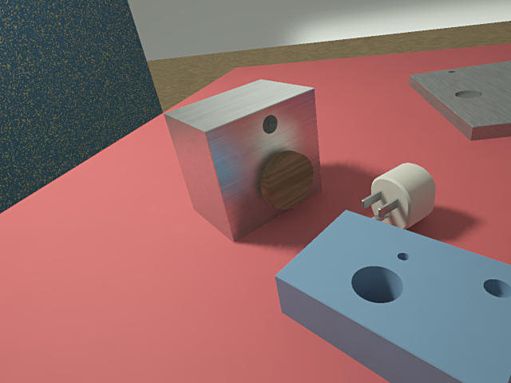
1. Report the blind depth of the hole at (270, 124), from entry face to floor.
Approximately 0.8 centimeters.
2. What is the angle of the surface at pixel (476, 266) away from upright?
Approximately 90 deg.
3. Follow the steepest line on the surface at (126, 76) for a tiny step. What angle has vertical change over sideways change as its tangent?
Approximately 90 deg.
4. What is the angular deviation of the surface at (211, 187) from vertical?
Approximately 0 deg.
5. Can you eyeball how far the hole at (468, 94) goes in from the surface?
Approximately 0.4 centimeters.
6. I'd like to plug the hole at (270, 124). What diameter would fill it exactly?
Approximately 1.2 centimeters.
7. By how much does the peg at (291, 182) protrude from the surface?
Approximately 0.8 centimeters.
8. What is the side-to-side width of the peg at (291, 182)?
Approximately 4.2 centimeters.
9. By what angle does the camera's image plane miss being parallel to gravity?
Approximately 31 deg.
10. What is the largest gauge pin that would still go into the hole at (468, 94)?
Approximately 2.5 centimeters.
